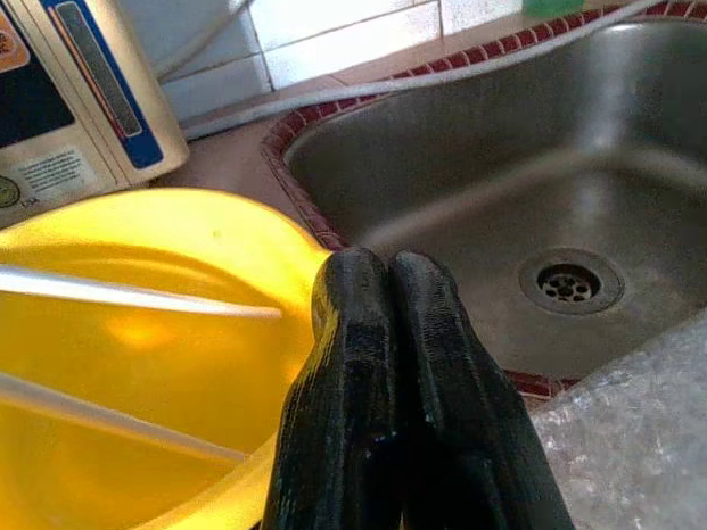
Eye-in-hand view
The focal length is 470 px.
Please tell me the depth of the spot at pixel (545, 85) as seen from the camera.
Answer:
45.3cm
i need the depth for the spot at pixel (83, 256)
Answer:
16.3cm
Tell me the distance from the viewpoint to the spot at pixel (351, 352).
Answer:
6.6cm
